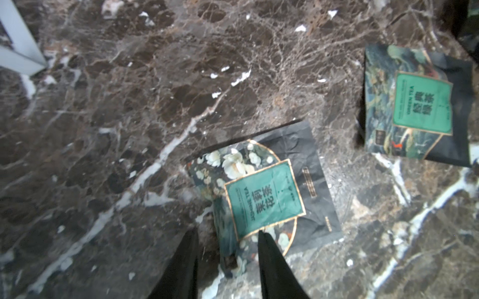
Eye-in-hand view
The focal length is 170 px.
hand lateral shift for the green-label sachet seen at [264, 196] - 20 mm right.
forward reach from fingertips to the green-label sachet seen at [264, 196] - 25 mm.
